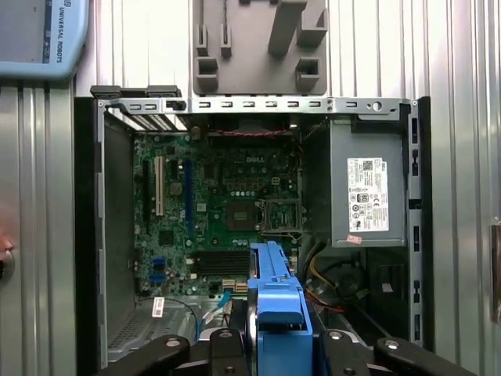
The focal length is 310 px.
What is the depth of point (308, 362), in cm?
11.4
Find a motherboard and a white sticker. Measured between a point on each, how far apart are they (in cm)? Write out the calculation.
Motherboard: at (214, 195), depth ≈ 46.3 cm
White sticker: at (368, 174), depth ≈ 32.8 cm
Offset in the image plane ≈ 18.0 cm
Depth offset = 46.3 - 32.8 = 13.5 cm
Distance = √(offset in the image plane² + depth offset²) = √(18.0² + 13.5²) = 22.5 cm
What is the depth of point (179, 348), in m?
0.10
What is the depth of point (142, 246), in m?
0.46
